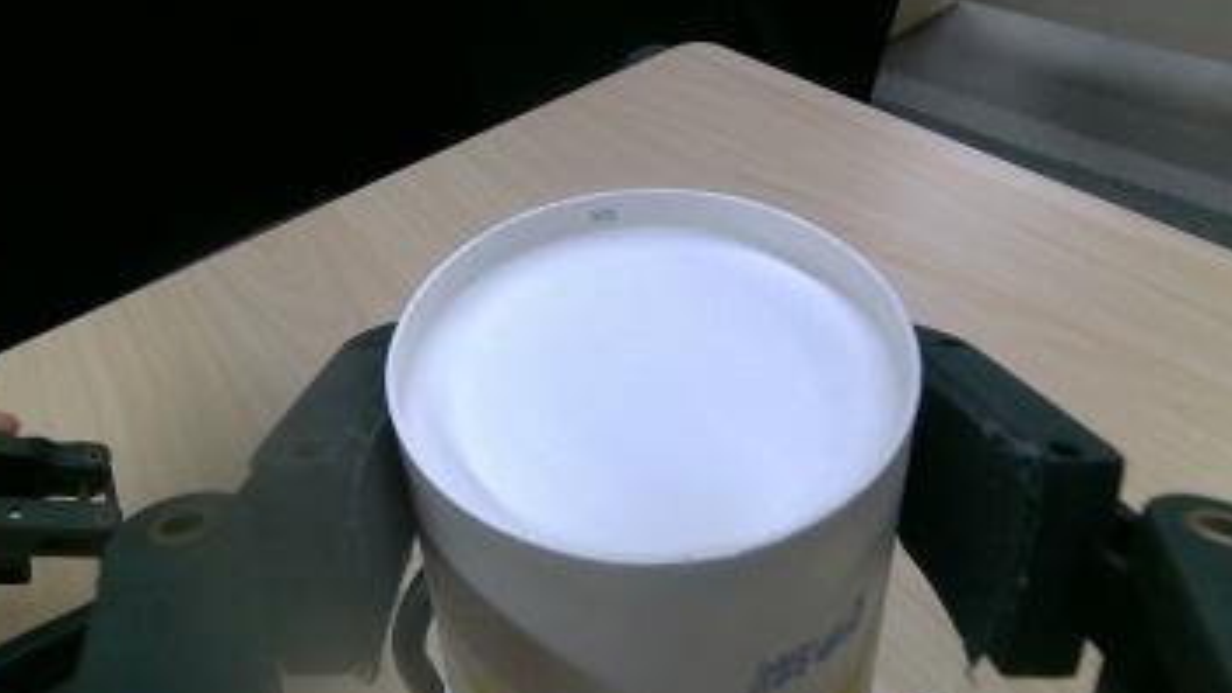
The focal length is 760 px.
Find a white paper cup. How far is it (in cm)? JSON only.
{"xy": [656, 365], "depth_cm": 8.1}
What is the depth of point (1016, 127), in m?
1.590
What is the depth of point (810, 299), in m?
0.086
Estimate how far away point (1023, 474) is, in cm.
7.0
